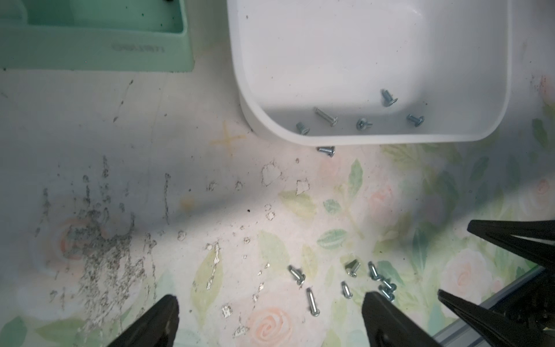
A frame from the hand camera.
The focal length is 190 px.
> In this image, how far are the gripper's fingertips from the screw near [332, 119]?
16.7 centimeters
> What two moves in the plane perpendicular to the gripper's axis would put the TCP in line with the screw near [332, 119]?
6.2 centimeters right; 5.3 centimeters up
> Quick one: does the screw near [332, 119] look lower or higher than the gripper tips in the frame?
higher
